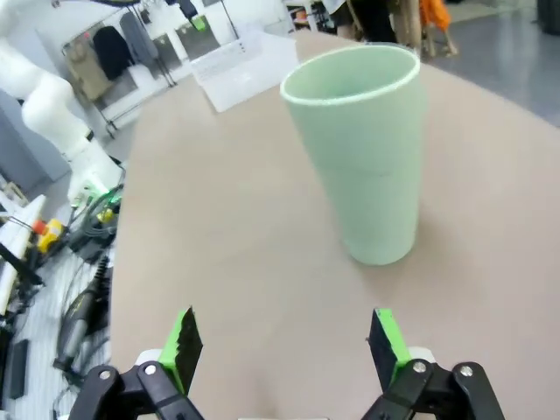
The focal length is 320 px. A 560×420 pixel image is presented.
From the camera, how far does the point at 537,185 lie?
9.82 inches

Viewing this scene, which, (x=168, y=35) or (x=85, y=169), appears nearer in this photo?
(x=85, y=169)

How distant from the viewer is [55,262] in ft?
2.381

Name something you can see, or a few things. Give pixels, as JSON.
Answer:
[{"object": "basket", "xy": [245, 60]}]

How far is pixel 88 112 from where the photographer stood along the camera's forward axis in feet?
10.921

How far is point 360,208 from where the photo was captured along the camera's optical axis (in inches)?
8.10

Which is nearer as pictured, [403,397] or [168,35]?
[403,397]

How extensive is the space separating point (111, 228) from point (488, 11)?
5050 millimetres

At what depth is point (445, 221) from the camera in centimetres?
26.6

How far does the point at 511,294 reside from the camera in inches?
7.81

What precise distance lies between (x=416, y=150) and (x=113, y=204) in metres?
0.794

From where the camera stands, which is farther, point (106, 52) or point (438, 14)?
point (106, 52)

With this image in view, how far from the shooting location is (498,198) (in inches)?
10.25

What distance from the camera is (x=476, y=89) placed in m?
0.392

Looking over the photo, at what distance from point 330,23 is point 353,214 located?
2984 millimetres

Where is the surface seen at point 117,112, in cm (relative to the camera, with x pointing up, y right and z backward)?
(144.4, -217.4, -365.0)

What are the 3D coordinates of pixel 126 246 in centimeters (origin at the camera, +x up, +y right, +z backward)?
(-3.5, -21.5, -40.3)

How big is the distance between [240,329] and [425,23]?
298.7 centimetres
